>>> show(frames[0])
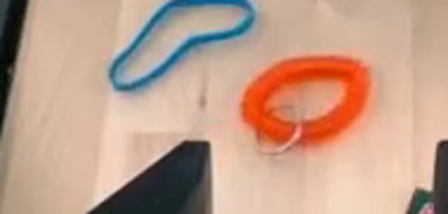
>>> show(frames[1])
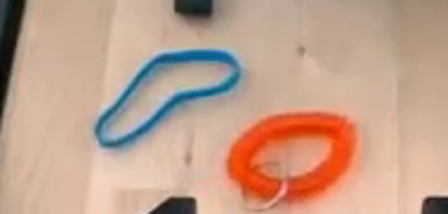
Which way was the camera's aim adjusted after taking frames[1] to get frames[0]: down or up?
Down
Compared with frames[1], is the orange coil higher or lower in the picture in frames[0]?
Higher
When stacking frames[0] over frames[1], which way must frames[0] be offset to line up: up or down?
Down
